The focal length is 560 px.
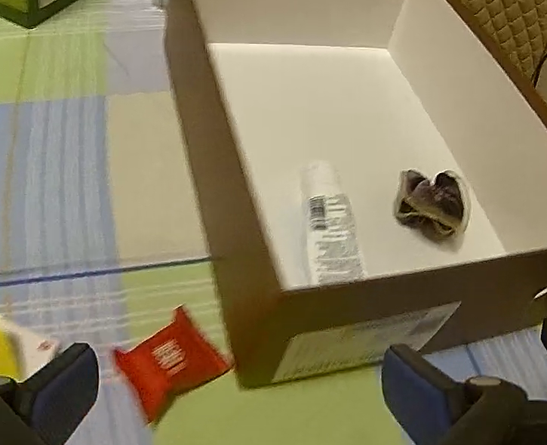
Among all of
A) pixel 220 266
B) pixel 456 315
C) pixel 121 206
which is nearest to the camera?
pixel 456 315

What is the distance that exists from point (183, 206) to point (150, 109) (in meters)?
0.106

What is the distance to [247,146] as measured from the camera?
0.452 meters

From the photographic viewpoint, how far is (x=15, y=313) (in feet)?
1.060

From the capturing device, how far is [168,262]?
14.70 inches

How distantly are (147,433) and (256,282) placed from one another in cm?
11.2

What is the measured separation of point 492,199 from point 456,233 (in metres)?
0.056

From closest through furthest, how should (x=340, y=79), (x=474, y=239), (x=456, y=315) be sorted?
1. (x=456, y=315)
2. (x=474, y=239)
3. (x=340, y=79)

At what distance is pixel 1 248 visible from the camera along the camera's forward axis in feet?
1.142

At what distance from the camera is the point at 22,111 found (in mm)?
426

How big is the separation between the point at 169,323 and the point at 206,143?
0.376 feet

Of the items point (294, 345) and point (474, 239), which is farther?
point (474, 239)

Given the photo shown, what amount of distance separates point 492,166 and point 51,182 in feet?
1.156

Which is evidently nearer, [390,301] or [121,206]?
[390,301]

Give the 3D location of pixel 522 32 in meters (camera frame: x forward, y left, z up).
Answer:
(0.845, -0.421, 0.316)

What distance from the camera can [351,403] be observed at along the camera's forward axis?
33.6 cm

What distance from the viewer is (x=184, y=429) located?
30.4 centimetres

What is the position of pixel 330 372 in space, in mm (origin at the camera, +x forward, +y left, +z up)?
(347, -37, -95)

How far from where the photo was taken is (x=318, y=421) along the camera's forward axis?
324 mm

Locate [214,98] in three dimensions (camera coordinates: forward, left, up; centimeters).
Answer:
(31.8, 3.4, 7.1)

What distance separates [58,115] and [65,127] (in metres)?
0.015

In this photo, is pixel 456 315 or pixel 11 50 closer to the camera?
pixel 456 315

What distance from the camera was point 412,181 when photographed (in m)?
0.419
